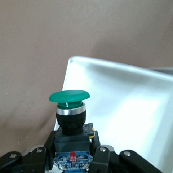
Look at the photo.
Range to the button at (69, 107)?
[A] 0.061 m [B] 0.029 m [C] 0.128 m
[C] 0.128 m
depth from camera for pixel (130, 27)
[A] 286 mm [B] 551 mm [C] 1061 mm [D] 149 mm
[A] 286 mm
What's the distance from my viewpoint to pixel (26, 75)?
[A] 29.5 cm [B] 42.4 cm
[A] 29.5 cm
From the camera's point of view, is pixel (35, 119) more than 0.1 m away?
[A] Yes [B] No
[A] Yes
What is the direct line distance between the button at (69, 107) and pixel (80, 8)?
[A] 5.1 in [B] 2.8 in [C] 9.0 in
[C] 9.0 in
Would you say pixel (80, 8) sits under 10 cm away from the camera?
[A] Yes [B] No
[B] No
